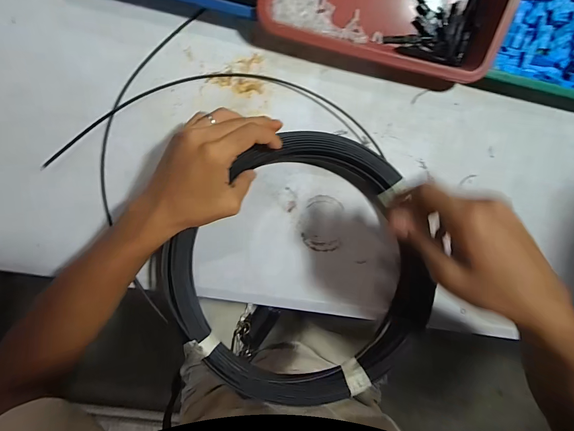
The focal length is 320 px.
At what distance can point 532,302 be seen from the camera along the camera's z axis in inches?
8.56

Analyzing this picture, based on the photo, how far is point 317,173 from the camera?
374 mm

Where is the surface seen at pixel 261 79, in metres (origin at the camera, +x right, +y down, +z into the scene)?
(-0.030, -0.159, 0.372)

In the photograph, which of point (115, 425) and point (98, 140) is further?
point (115, 425)

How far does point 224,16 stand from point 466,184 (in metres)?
0.349

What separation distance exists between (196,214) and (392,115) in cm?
26.2

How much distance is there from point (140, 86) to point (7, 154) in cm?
15.5

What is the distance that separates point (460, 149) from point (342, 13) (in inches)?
8.59

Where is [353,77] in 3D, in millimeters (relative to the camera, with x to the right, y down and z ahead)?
(80, -166, 383)

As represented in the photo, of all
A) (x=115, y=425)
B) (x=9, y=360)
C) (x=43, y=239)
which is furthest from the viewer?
(x=115, y=425)

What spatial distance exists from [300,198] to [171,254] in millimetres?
154

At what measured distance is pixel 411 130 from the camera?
15.34 inches

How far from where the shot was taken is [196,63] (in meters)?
0.364

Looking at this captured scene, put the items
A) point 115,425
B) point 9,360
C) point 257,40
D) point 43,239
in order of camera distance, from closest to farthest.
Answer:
point 9,360 < point 43,239 < point 257,40 < point 115,425

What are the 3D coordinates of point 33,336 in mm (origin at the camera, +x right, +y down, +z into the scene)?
(-236, 113, 297)

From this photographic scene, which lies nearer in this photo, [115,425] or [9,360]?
[9,360]

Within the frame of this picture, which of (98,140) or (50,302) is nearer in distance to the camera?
(50,302)

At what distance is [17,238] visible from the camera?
1.083ft

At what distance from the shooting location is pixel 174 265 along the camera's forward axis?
12.53 inches

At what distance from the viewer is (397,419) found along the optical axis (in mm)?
1155

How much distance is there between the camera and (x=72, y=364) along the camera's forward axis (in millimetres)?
318

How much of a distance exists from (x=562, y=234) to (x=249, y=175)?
0.403m

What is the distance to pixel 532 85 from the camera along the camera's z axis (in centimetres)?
38.9
